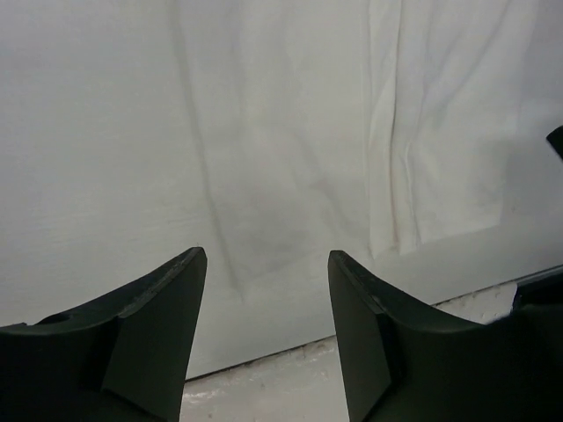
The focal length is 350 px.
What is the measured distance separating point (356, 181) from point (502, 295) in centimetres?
25.8

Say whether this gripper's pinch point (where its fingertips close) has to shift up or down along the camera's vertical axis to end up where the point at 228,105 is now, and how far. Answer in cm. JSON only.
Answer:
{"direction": "up", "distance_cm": 8.4}

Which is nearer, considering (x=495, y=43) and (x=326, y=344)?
(x=495, y=43)

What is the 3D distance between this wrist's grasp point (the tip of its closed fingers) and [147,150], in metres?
0.10

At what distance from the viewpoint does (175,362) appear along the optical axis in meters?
0.11

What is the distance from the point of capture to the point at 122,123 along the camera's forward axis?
0.19m

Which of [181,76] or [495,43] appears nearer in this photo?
[181,76]

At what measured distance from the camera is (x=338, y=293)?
4.86 inches

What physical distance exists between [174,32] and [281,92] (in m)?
0.07

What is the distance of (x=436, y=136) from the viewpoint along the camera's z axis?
26.2 centimetres

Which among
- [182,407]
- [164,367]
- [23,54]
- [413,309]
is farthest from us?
[182,407]

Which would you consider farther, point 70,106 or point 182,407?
point 182,407

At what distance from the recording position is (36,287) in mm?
214

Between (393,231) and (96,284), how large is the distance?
0.23 m

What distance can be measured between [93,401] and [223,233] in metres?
0.17

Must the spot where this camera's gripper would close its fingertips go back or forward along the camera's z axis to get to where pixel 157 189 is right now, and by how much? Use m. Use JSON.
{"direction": "forward", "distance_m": 0.063}

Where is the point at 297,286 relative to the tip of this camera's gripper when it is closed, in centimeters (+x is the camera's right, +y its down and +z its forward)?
(2.2, 4.0, 13.1)

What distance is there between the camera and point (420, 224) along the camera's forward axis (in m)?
0.29

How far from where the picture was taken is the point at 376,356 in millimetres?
75

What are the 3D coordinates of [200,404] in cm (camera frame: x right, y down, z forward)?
(-6.8, 16.6, 30.0)

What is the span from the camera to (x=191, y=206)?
0.22m

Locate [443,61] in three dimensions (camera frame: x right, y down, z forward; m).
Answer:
(0.116, -0.108, 0.237)

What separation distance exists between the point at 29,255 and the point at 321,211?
192 millimetres

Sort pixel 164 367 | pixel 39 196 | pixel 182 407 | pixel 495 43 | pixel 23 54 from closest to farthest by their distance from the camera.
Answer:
pixel 164 367 → pixel 23 54 → pixel 39 196 → pixel 495 43 → pixel 182 407

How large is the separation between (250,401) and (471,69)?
0.33 m

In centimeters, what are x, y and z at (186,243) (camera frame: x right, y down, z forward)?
(-6.2, 1.8, 23.4)

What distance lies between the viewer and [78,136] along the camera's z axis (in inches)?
7.37
